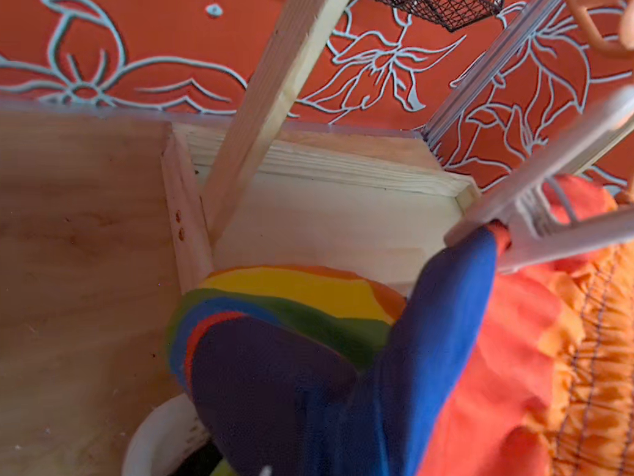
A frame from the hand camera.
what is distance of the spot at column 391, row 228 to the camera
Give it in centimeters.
The camera sees the spot at column 391, row 228 at a depth of 63.9 centimeters.

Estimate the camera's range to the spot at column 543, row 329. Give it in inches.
The spot at column 543, row 329 lies at roughly 5.3 inches from the camera.

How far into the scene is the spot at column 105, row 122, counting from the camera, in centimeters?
The distance from the camera to the spot at column 105, row 122 is 49.4 centimeters.

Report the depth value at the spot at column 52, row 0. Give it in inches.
Looking through the camera, the spot at column 52, row 0 is about 16.4 inches away.

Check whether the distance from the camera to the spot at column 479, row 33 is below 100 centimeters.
yep

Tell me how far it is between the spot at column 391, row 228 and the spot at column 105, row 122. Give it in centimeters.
Measured in 3D, the distance from the spot at column 391, row 228 to the spot at column 105, row 122 is 40.1 centimeters.

